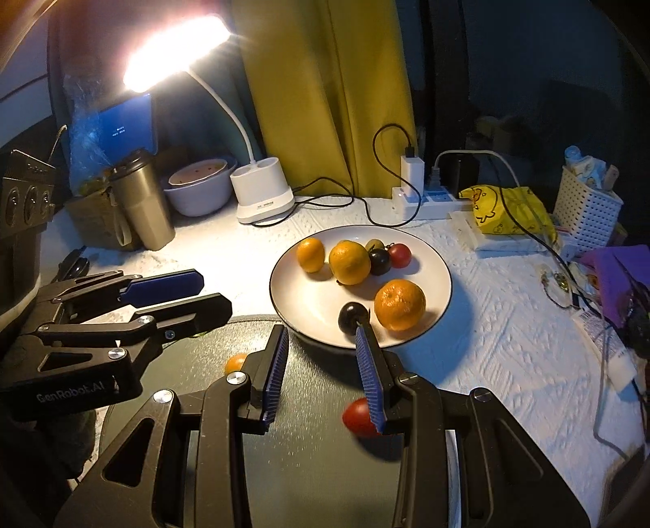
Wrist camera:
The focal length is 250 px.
Depth comparison of the spot at pixel (127, 236) and the spot at pixel (367, 274): the farther is the spot at pixel (127, 236).
The vector from the spot at pixel (167, 102) to the spot at pixel (334, 451) has a length of 0.642 meters.
As far as I can tell, the spot at pixel (200, 357) is 0.212 meters from the camera.
Along the optical axis, the spot at pixel (167, 102) is offset behind the spot at pixel (334, 451) by 0.241 meters.
Between the spot at pixel (321, 128) and the spot at pixel (158, 277), the one closer to the camera is the spot at pixel (158, 277).
The direct distance between the spot at pixel (367, 274) and the spot at pixel (127, 236) works out to 0.396 meters.
